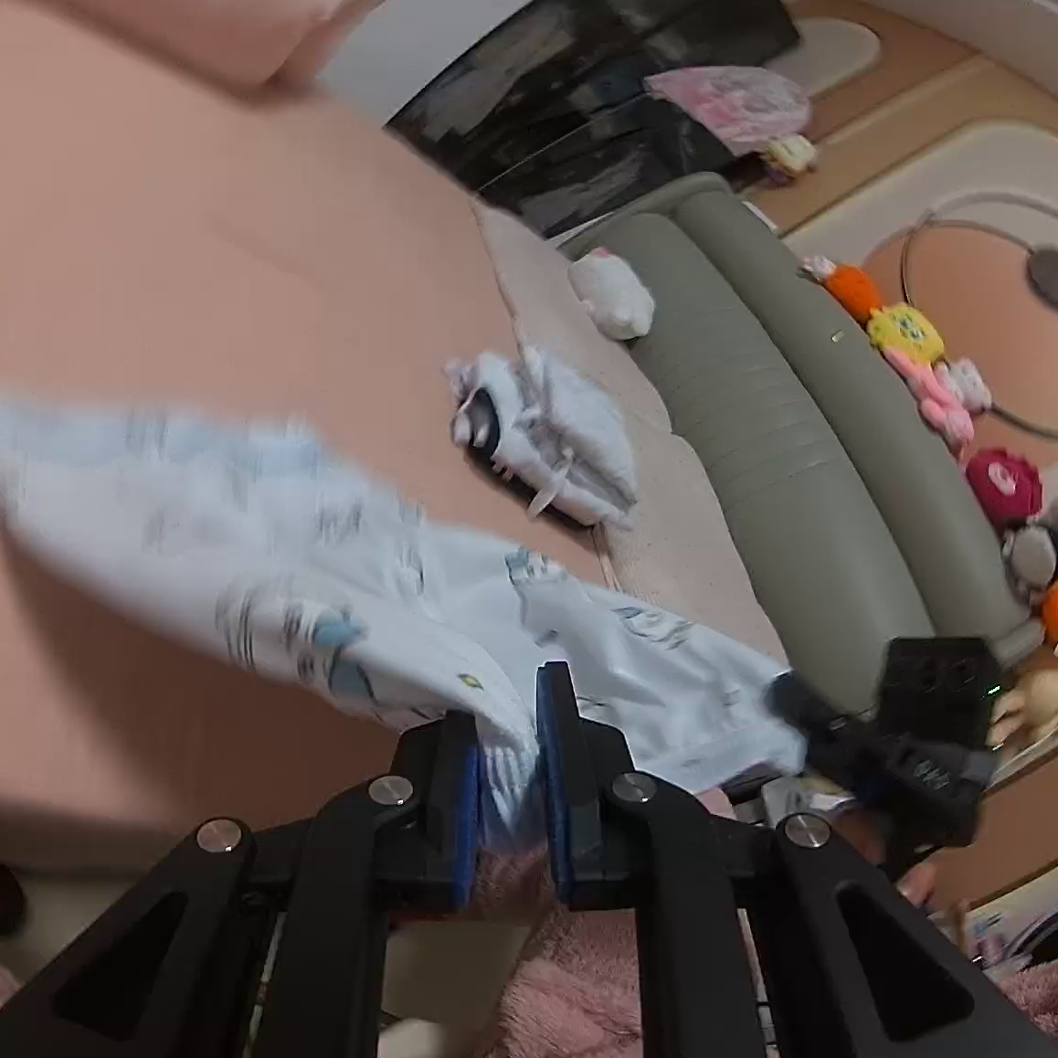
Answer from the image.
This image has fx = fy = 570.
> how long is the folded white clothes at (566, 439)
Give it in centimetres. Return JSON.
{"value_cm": 25.3}
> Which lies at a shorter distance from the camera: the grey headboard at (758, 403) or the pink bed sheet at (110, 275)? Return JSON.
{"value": "pink bed sheet"}
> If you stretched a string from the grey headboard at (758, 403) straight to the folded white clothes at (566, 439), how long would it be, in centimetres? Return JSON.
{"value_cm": 71.0}
